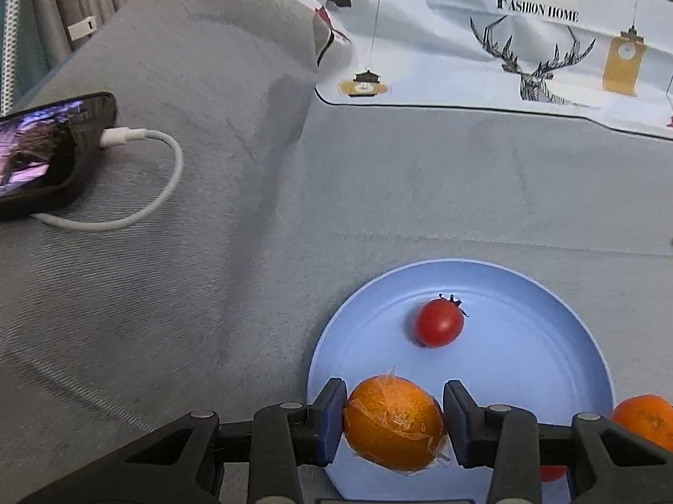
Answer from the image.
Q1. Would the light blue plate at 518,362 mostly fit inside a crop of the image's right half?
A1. yes

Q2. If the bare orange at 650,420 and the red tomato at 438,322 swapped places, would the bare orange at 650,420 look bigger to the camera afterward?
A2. no

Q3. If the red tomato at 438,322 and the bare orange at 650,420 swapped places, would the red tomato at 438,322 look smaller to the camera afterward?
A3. no

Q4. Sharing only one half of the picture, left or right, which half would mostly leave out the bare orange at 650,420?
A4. left

